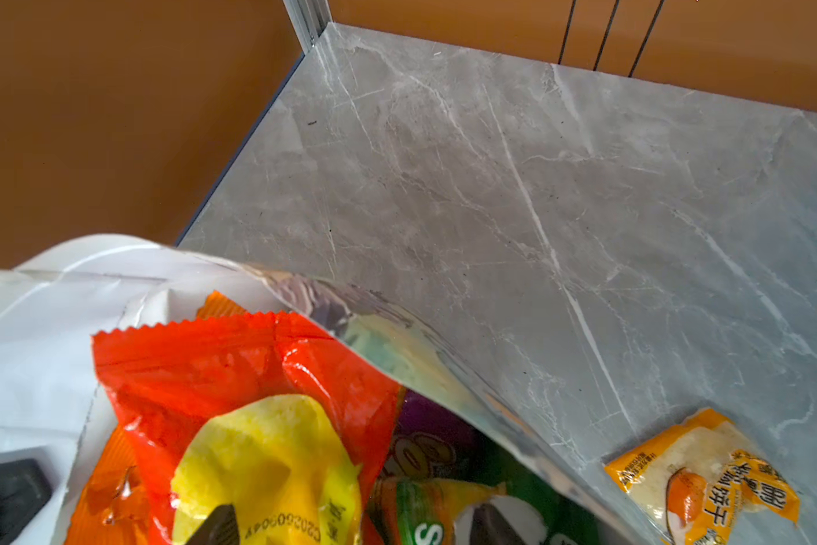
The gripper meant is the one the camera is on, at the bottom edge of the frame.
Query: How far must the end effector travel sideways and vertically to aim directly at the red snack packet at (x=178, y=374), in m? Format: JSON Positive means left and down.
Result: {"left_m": 0.050, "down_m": -0.022}
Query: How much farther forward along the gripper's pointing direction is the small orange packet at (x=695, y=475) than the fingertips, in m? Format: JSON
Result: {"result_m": 0.120}
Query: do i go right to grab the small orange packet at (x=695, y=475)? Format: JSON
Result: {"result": true}
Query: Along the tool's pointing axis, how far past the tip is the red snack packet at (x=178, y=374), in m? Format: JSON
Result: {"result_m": 0.027}
